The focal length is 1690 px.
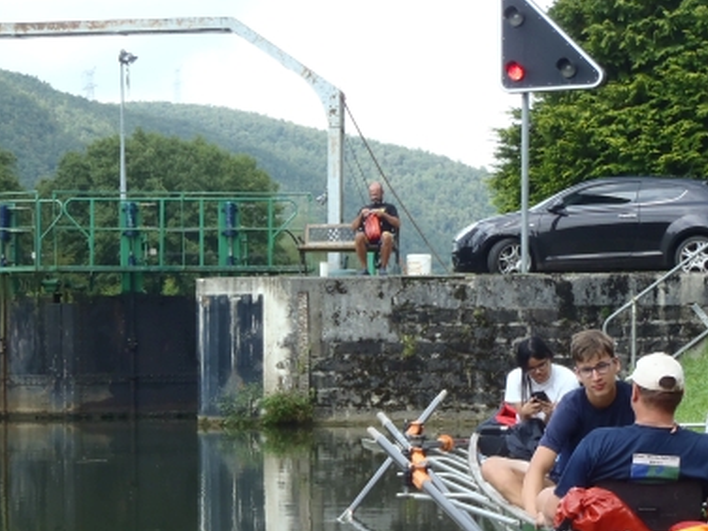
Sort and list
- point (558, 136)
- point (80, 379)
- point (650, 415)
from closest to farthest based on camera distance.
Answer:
point (650, 415)
point (80, 379)
point (558, 136)

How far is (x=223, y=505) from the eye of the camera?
13.9 metres

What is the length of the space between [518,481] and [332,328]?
504 inches

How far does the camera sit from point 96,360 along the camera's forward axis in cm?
2573

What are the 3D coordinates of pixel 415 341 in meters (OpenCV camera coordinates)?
(0.80, 1.00, 22.09)

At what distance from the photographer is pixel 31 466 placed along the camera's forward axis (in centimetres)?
1793

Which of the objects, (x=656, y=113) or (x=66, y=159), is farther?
(x=66, y=159)

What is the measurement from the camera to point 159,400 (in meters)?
25.8

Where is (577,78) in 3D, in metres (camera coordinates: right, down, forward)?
(2.48, -2.08, 18.86)

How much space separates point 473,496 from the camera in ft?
33.4

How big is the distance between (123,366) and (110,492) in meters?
10.8

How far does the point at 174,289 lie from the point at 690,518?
28.7m

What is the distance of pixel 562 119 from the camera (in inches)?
1200

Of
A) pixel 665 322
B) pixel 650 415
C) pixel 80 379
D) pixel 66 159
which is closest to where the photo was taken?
pixel 650 415

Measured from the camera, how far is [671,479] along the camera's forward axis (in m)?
7.04

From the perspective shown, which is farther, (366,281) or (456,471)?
(366,281)

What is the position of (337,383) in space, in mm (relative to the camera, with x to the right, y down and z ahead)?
(-211, 1547, 22197)

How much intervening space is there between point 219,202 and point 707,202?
718 cm

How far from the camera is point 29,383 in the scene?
84.5 feet

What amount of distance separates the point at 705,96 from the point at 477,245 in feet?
26.7

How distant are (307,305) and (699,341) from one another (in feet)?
16.6

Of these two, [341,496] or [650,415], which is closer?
[650,415]

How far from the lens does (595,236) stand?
22067 mm
